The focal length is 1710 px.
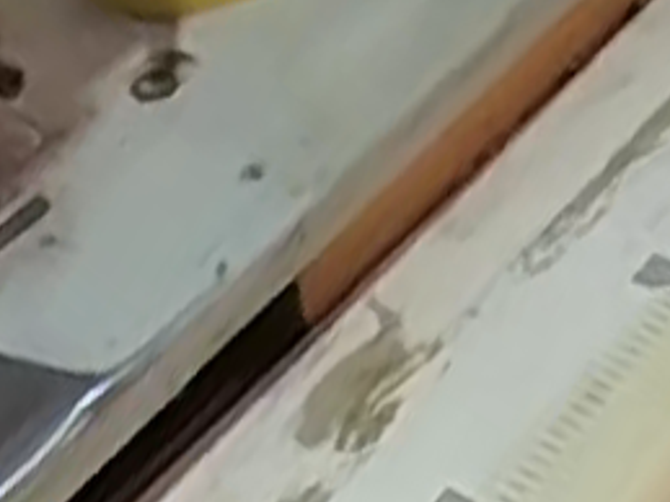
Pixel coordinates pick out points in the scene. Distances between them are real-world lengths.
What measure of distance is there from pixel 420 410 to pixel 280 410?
37 mm

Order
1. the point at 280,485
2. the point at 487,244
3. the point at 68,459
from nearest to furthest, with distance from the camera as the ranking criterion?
the point at 68,459 → the point at 280,485 → the point at 487,244

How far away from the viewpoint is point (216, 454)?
1.482 feet

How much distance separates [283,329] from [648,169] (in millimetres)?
124

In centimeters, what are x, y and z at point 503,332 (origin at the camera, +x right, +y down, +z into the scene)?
(4.7, 2.3, 47.4)

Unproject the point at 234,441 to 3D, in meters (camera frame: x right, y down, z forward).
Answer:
(-0.026, 0.050, 0.452)

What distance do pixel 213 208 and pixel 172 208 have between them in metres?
0.012

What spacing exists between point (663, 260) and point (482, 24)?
85mm

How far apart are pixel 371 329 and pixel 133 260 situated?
7.8 centimetres

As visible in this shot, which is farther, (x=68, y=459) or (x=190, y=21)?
(x=190, y=21)

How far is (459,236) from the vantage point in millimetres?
503

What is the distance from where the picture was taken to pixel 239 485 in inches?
17.41

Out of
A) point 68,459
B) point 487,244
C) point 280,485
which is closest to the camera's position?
point 68,459

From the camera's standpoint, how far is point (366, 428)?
0.451m

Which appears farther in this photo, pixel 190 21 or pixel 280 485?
pixel 190 21

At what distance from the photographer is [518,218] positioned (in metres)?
0.510

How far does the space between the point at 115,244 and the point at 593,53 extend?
0.207 meters

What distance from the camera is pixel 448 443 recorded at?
1.456ft

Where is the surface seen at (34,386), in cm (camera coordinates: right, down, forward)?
(-7.0, 3.2, 40.6)

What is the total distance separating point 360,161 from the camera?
454 mm

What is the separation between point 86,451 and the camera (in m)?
0.400

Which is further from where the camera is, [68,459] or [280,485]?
[280,485]

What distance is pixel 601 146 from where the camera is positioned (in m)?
0.538
